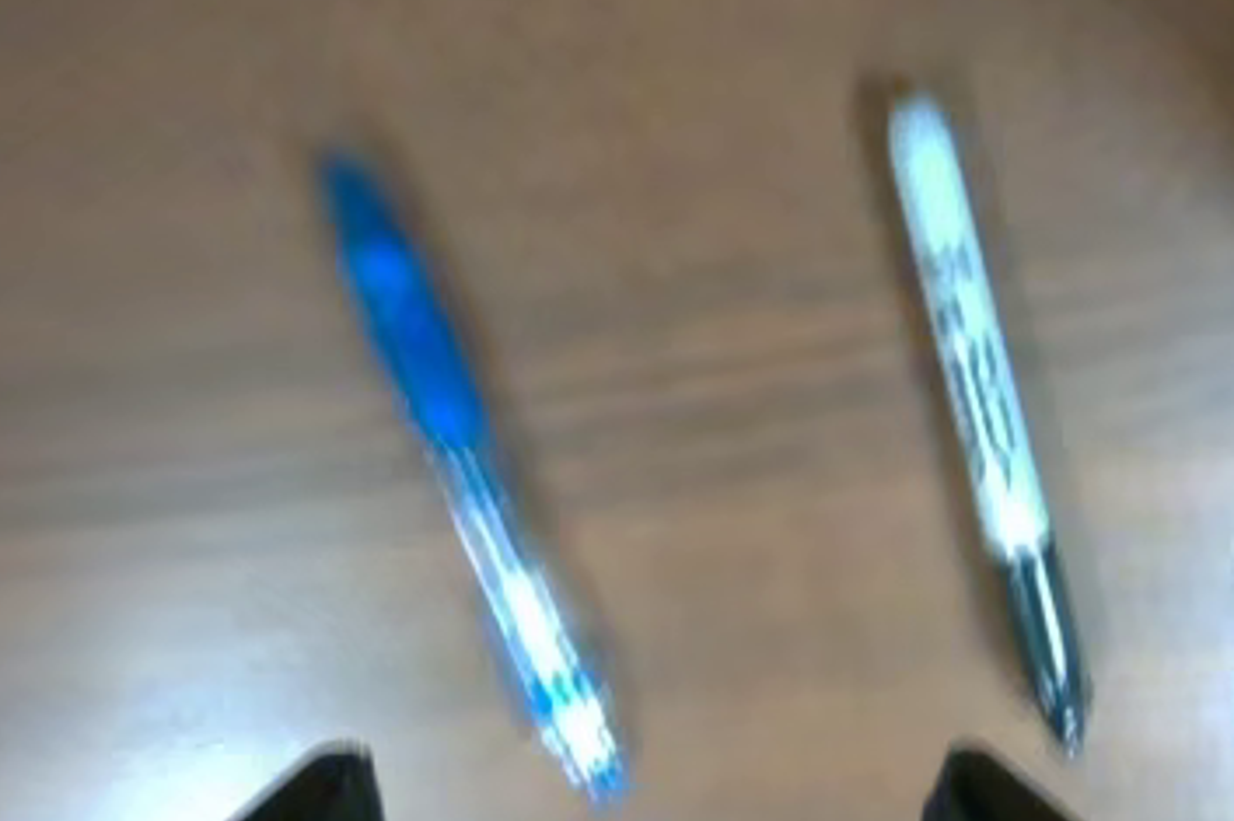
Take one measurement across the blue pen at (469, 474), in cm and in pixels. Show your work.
True size ≈ 14.1 cm
Edge pixels: (333, 152), (606, 798)
Size in the image = sqrt((606 - 333)^2 + (798 - 152)^2) = 701 px
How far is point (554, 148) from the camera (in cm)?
19.2
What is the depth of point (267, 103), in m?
0.19
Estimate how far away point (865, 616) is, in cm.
22.3
